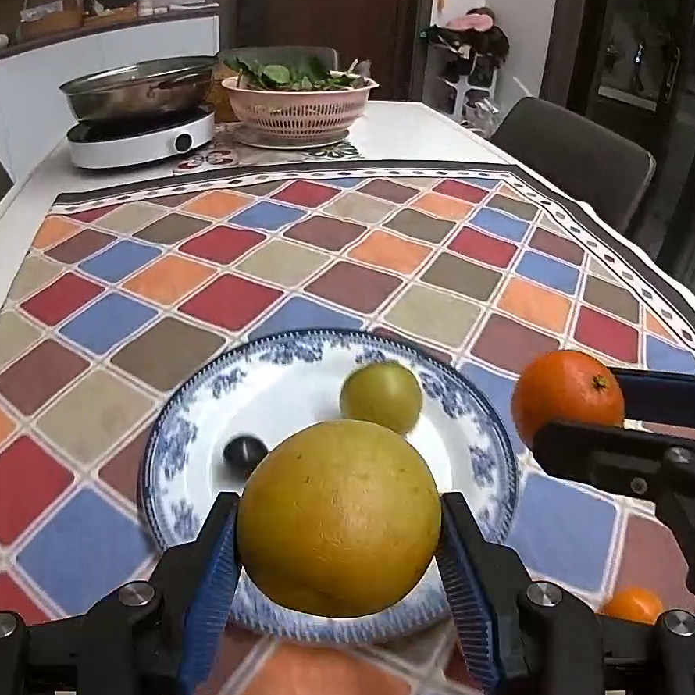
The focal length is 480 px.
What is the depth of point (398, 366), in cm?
27.4
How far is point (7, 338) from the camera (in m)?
0.347
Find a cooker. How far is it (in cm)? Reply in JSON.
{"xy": [146, 125], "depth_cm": 59.5}
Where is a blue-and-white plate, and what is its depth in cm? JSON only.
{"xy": [197, 414], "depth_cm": 28.9}
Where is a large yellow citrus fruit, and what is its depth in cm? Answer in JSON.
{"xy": [341, 527], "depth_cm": 9.7}
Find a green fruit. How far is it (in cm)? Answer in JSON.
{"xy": [382, 394], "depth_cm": 26.1}
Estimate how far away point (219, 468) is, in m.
0.267
